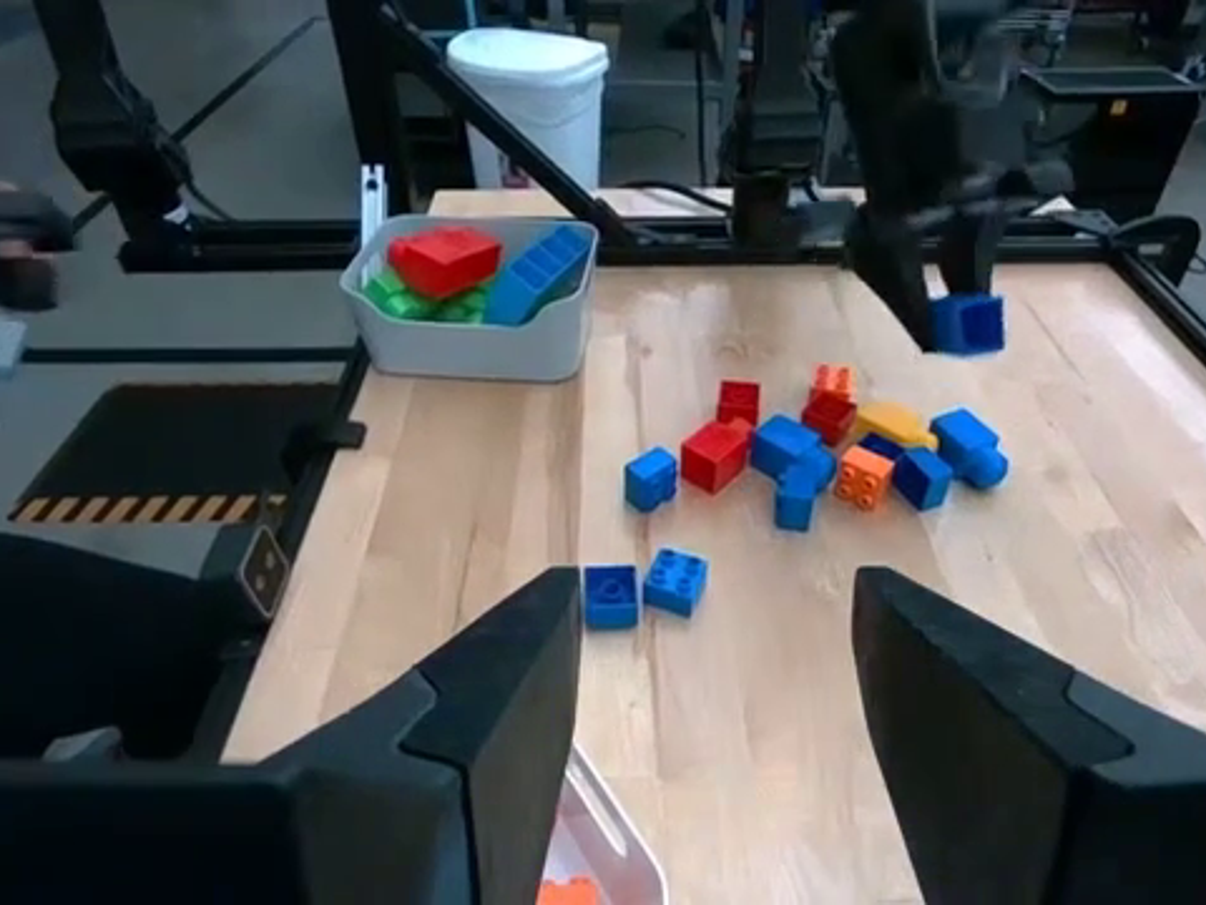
Treated as a south-up map, would the red block at [443, 260] lie to the south of the small orange block at [868, 468]? Answer in JSON.
=> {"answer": "yes"}
Would moving the gripper rightward in the image take it from the red block at [443, 260] toward the small orange block at [868, 468]? Answer in JSON.
=> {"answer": "yes"}
Sweeping a sheet leftward across the whole view, which ends up covered last: the small orange block at [868, 468] or the red block at [443, 260]? Answer in JSON.
=> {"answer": "the red block"}
If you pan a magnifier downward starting at the photo's top edge, which of the small orange block at [868, 468] or the red block at [443, 260] does it pass over first? Answer in JSON.
=> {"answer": "the red block"}
